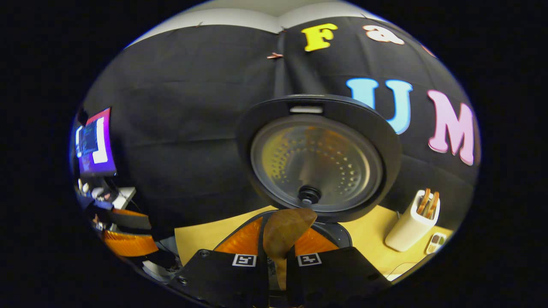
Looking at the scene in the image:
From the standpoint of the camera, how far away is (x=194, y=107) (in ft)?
2.455

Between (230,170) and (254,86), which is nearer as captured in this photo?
(254,86)

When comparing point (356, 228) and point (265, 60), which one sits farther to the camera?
point (265, 60)

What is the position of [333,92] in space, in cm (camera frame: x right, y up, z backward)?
(29.1, 36.9, -57.0)

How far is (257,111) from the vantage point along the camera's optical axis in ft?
0.491

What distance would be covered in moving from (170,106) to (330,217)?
3.428 feet

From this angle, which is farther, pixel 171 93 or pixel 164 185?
pixel 164 185

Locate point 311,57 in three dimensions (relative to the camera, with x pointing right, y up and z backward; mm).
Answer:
(208, 651, -560)

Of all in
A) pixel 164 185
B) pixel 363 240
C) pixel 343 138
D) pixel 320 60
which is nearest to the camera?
pixel 343 138

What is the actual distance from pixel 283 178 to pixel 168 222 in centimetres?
124.4

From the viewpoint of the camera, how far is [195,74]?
26.01 inches

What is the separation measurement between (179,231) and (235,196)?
2.354 feet

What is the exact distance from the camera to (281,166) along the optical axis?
0.208 meters

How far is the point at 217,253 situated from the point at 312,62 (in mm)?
894

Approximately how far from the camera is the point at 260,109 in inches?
5.72

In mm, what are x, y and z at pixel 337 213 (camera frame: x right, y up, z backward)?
(111, -114, -209)

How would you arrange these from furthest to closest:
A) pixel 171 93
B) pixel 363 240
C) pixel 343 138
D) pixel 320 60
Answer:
pixel 171 93 → pixel 320 60 → pixel 363 240 → pixel 343 138

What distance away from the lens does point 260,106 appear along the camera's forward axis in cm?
14.3

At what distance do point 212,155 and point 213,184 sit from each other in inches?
10.37

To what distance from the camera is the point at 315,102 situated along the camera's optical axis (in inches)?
4.60

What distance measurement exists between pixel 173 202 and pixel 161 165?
34.9 cm

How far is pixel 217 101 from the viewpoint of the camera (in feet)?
2.652

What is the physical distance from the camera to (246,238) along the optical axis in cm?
9.2
